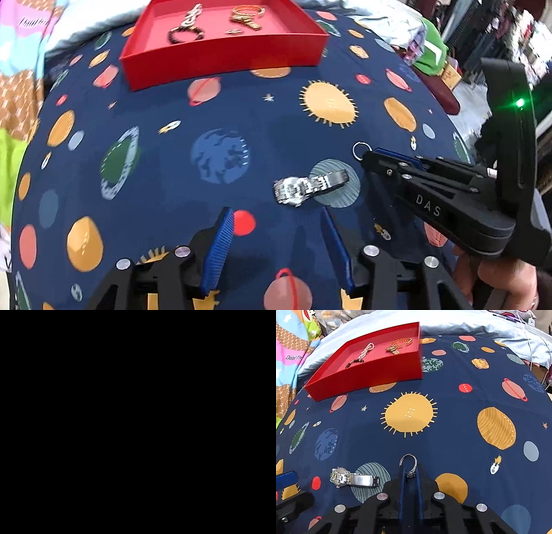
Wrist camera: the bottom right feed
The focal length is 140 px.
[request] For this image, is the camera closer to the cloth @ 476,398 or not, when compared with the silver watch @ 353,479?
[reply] nope
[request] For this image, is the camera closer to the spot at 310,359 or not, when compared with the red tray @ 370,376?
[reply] nope
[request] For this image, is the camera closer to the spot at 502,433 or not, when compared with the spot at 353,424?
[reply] yep
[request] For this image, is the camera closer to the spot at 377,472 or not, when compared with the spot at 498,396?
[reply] yep
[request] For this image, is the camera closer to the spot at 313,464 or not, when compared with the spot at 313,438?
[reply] yep
